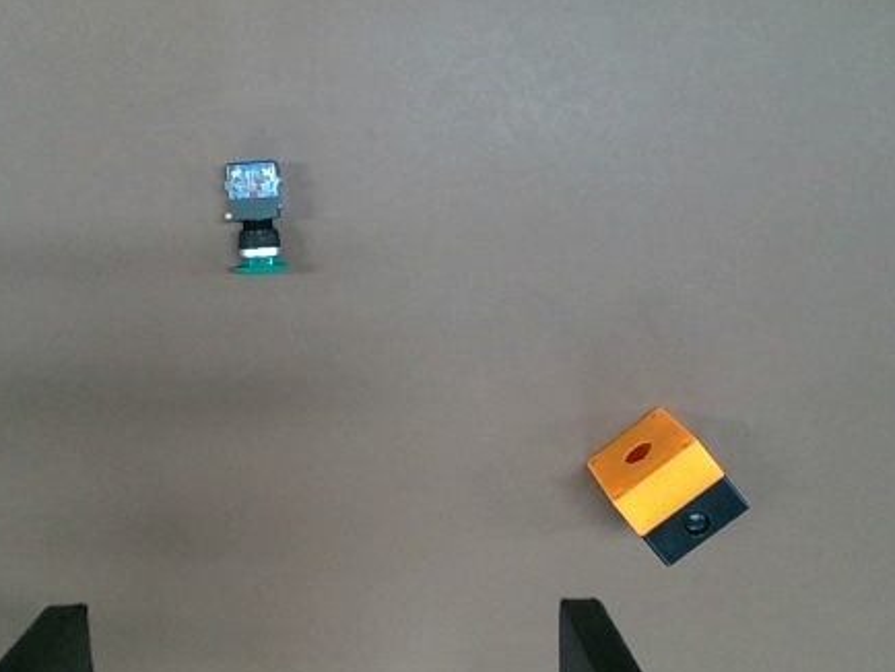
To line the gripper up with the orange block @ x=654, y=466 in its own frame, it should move 20 cm to the right and 8 cm down.
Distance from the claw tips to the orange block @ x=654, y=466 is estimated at 44 cm.
